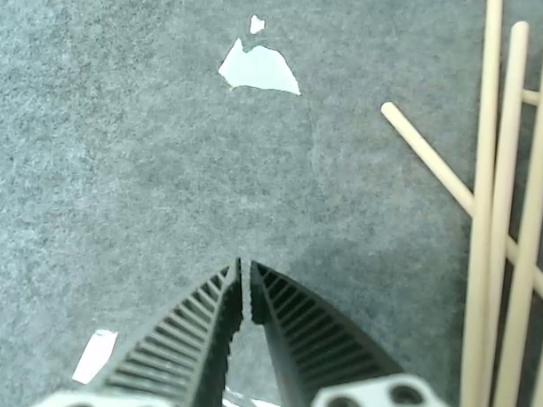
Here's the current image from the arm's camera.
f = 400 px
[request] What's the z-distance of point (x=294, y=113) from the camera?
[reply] 175 mm.
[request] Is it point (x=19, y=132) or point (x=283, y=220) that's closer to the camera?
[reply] Point (x=283, y=220).
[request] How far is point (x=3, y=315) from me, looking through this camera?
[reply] 183 mm.
